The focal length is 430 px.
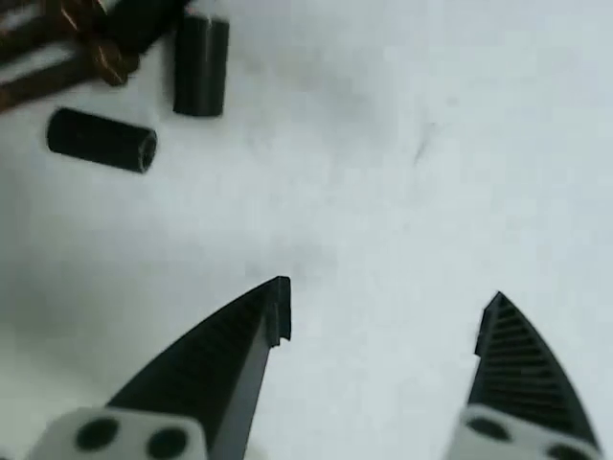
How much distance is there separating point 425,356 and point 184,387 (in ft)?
0.453

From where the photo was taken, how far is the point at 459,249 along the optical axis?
178mm

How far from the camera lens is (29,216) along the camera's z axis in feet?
0.585

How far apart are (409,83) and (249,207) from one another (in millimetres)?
77

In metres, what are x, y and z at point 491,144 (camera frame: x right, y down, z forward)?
(0.066, -0.032, 0.163)

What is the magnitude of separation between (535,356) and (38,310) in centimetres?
20.0

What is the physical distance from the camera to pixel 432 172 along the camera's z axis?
0.167 metres

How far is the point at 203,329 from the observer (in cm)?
10.6

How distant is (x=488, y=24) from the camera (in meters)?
0.151

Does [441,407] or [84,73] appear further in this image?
[441,407]

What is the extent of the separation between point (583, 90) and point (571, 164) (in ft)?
0.088

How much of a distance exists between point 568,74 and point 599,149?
0.031 metres

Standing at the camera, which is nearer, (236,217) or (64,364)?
(236,217)

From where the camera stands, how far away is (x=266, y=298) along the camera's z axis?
4.80 inches

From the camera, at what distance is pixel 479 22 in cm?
15.1

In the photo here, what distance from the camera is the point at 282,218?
0.176m

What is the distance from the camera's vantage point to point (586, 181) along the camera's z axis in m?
0.167

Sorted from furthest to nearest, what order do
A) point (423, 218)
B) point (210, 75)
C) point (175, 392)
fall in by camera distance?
point (423, 218) > point (210, 75) > point (175, 392)

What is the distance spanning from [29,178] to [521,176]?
0.193m

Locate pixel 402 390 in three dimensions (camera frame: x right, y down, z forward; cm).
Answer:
(4.2, 7.6, 20.6)

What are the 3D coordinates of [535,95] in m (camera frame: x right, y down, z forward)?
(0.080, -0.049, 0.157)

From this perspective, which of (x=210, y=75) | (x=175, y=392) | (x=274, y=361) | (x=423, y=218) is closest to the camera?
(x=175, y=392)

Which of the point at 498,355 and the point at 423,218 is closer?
the point at 498,355
